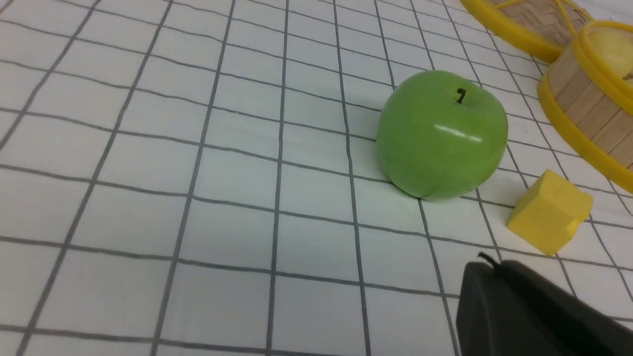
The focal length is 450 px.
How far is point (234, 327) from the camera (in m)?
0.199
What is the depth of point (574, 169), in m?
0.377
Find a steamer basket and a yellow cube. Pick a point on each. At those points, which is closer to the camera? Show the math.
Steamer basket: pixel (588, 104), depth ≈ 38.7 cm
Yellow cube: pixel (550, 211), depth ≈ 27.7 cm
Compare the depths: 27.7 < 38.7
Answer: yellow cube
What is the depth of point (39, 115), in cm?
24.6
